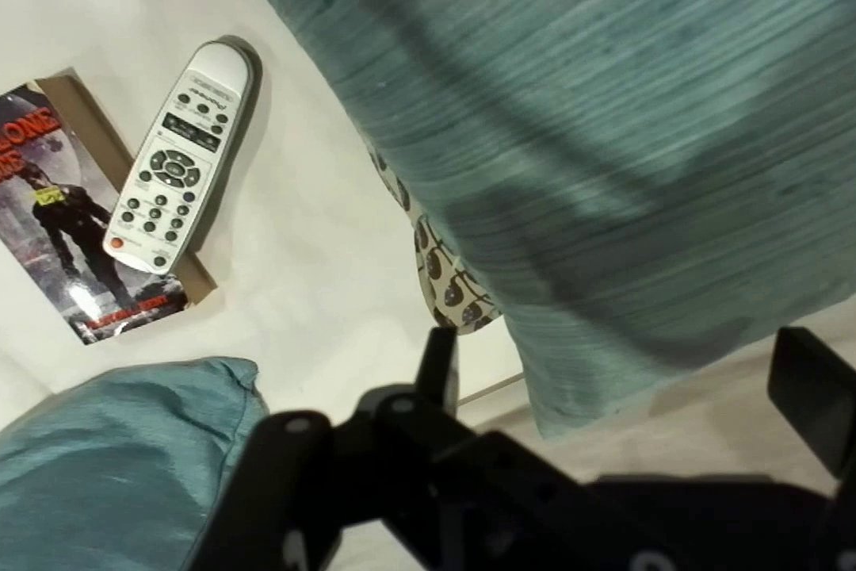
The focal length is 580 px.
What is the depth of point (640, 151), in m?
0.13
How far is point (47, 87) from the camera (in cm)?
36.8
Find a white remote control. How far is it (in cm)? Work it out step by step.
Position in the image: (181, 159)
Endpoints: (138, 270), (235, 45)
Size in pixels = sqrt((235 - 138)^2 + (270 - 45)^2) = 245 px
Real size: about 16.7 cm
Depth = focal length * real size / size in pixels = 580 * 16.7 / 245 = 39.5 cm
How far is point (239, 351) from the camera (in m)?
0.48
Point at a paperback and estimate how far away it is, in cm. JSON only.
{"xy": [78, 222], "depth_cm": 40.6}
